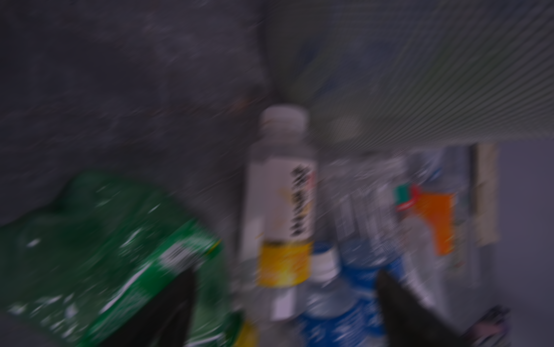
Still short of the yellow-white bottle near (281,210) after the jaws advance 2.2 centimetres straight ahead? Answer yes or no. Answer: yes
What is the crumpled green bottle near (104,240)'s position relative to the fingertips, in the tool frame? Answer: 9.6 centimetres to the left / 0.8 centimetres up / 2.0 centimetres forward
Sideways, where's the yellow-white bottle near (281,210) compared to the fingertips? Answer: 0.2 centimetres to the right
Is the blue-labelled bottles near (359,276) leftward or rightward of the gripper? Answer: right
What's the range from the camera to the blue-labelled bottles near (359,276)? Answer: 19.0 centimetres
